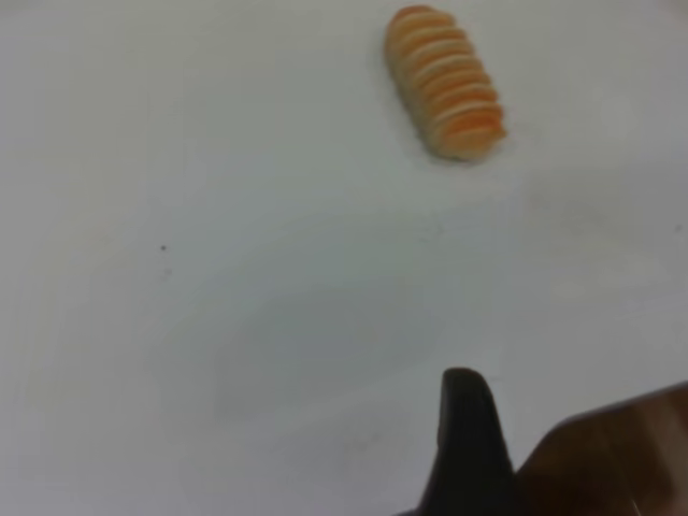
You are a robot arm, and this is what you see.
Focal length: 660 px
<question>What distance is point (x=87, y=462) from the camera at? I need it in mm. Number only.</question>
<answer>425</answer>
<question>What's the spatial distance between point (x=299, y=173) and point (x=325, y=67)? I need it in mm. Number only.</question>
<answer>110</answer>
<question>From where this photo was taken, how far away is point (x=362, y=276)? I need it in mm. Number only.</question>
<answer>470</answer>
<question>Find the depth of point (x=299, y=173). I need it in mm. Number only.</question>
<answer>516</answer>
<question>How do point (x=611, y=209) and point (x=325, y=67) compare, which is closer to the camera?</question>
<answer>point (x=611, y=209)</answer>
